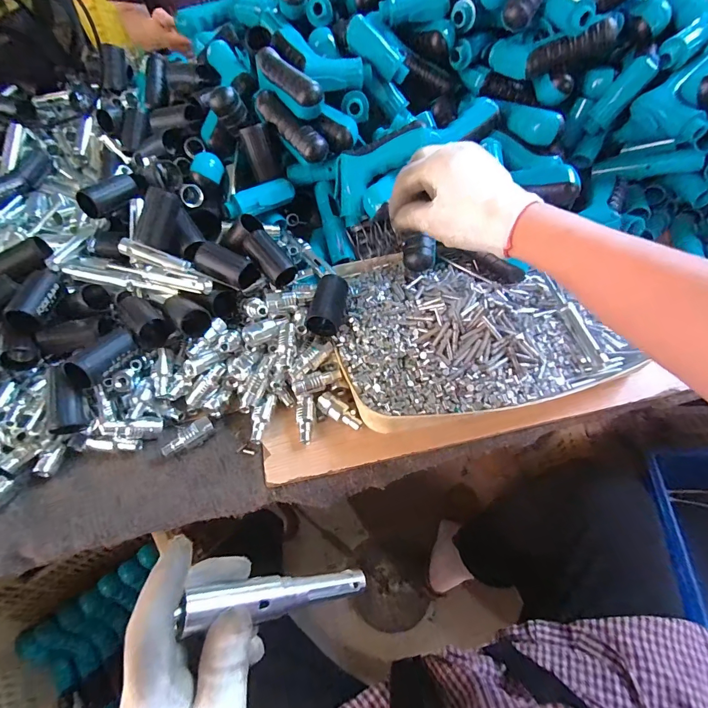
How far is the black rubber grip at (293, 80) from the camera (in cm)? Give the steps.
Edge pixels: (256, 53), (320, 102)
Real size ≈ 9.4 cm
Size in pixels = √((320 - 256)² + (102 - 53)²) = 81 px
Focal length ≈ 390 px
Distance from the camera = focal length × real size / size in pixels = 390 × 9.4 / 81 = 45.3 cm
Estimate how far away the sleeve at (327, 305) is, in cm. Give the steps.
Edge pixels: (339, 276), (318, 336)
Real size ≈ 6.8 cm
Size in pixels = √((339 - 318)² + (336 - 276)²) = 64 px
Distance from the camera = focal length × real size / size in pixels = 390 × 6.8 / 64 = 41.4 cm
